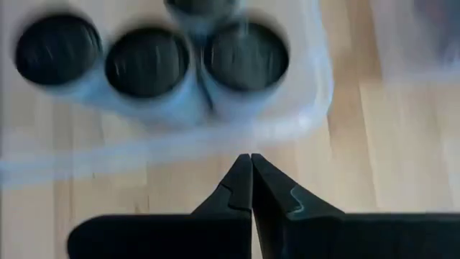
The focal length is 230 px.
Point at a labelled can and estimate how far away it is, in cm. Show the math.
Pixel: (245, 65)
Edges: (205, 46), (274, 92)
Size in the image = sqrt((274 - 205)**2 + (92 - 46)**2) = 83 px
Physical size ~ 5.4 cm
Distance from the camera = focal length * physical size / size in the image = 230 * 5.4 / 83 = 15.0 cm
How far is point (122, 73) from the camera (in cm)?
15.0
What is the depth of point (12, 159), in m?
0.295
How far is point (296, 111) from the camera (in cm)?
30.2
